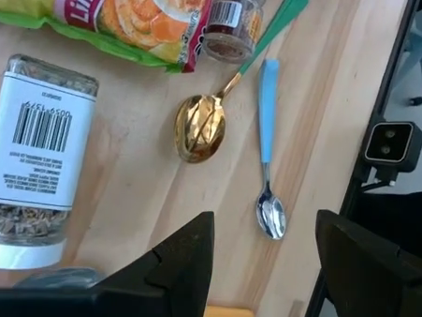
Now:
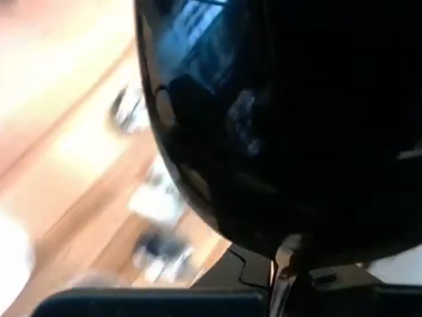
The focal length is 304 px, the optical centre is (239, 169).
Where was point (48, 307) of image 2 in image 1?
on the gripper
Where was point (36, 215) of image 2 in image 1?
out of view
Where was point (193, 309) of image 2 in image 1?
on the gripper
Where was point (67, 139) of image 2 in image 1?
out of view
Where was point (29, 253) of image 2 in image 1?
out of view
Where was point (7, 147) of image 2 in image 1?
out of view
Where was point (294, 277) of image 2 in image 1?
on the gripper
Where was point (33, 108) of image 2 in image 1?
out of view
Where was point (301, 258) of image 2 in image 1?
on the gripper
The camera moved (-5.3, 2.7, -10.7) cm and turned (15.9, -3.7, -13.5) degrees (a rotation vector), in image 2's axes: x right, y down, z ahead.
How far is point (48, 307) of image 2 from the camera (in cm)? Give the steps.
In image 1: it moves with the camera, so can't triangulate
Depth ≈ 3.6 cm
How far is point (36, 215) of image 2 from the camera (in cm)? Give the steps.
In image 1: out of view, so can't triangulate
Depth ≈ 24.7 cm
